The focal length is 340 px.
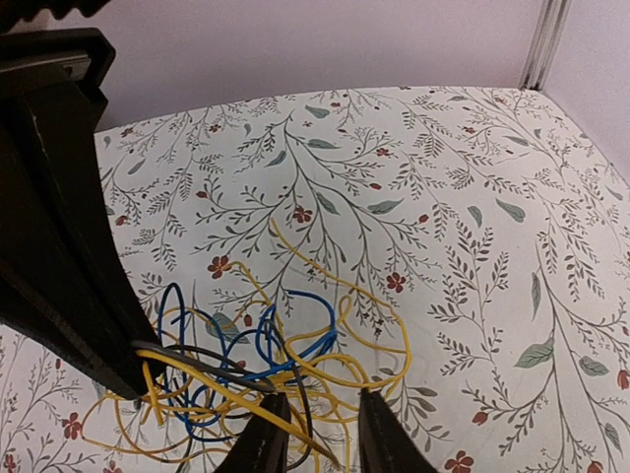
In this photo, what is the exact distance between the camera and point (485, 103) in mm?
367

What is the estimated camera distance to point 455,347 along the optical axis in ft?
0.64

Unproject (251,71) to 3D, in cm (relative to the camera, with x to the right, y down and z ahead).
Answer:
(-8.8, -22.1, 41.3)

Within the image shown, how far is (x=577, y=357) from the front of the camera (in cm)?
17.8

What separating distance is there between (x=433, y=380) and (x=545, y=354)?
0.285 feet

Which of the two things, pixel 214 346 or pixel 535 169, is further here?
pixel 535 169

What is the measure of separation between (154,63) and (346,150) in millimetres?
297

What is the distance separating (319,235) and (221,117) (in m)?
0.20

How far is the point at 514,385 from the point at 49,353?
1.095 feet

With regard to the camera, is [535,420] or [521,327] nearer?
[535,420]

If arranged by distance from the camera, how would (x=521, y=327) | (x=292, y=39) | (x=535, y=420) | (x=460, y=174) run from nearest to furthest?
(x=535, y=420), (x=521, y=327), (x=460, y=174), (x=292, y=39)

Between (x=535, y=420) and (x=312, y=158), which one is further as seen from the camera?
(x=312, y=158)

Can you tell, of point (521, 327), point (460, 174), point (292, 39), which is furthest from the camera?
point (292, 39)

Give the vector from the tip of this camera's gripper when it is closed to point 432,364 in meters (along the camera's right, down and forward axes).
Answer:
(0.071, 0.028, 0.096)

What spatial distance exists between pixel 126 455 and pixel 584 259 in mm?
375

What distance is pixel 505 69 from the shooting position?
43.7 centimetres

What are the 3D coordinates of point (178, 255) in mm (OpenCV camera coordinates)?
(-107, 16, 245)

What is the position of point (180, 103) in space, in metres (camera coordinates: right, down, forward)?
(-0.196, -0.188, 0.433)

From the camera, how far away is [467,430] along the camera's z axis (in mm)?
162

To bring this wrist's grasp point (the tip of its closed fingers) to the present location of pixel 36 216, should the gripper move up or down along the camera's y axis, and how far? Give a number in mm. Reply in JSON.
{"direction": "up", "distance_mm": 56}

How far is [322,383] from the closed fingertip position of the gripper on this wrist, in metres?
0.10

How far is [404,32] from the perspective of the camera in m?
0.39

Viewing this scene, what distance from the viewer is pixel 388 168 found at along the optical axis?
29.5 cm

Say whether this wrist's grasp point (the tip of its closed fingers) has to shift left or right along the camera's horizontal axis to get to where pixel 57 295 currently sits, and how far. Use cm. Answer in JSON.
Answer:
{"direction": "left", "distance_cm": 5.7}

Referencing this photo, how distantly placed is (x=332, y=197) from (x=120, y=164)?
0.776 feet

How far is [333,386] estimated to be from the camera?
18.4cm

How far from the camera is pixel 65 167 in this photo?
61mm
